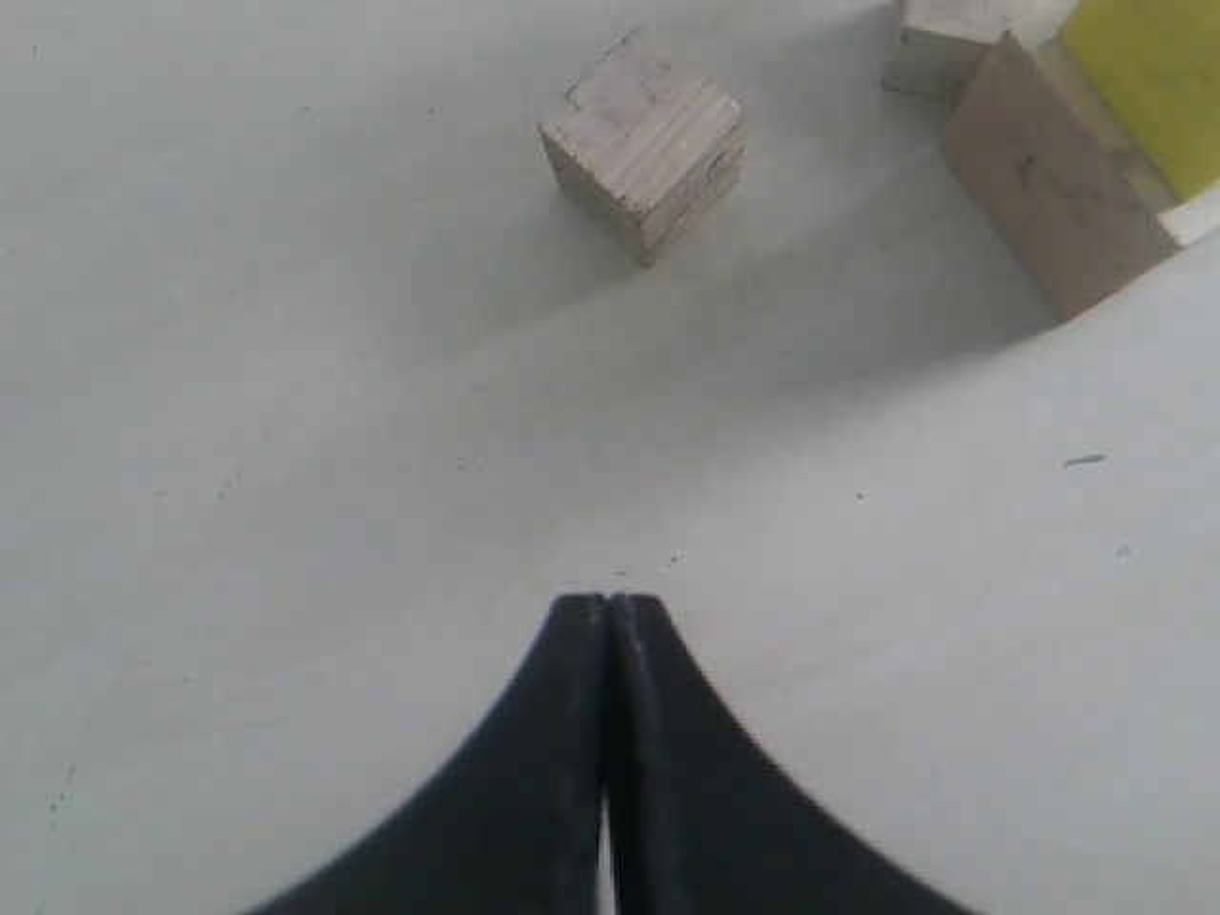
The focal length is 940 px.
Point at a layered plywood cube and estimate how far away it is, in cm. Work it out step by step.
Location: (1081, 204)
Opposite edges: (993, 52), (1151, 267)
Apparent span = sqrt((1151 - 993)^2 + (267 - 52)^2) = 267 px
Physical span: about 7.9 cm
Distance from the camera = focal length * physical span / apparent span = 940 * 7.9 / 267 = 27.8 cm
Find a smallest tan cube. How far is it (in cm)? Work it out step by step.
Location: (645, 142)
Opposite edges: (581, 206), (708, 80)
Apparent span = sqrt((708 - 581)^2 + (206 - 80)^2) = 179 px
Physical span: about 6.3 cm
Distance from the camera = focal length * physical span / apparent span = 940 * 6.3 / 179 = 33.1 cm
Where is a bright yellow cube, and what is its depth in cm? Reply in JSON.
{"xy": [1150, 52], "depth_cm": 24.0}
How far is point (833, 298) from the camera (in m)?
0.342
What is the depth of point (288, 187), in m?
0.370
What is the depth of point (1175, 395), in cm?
32.6
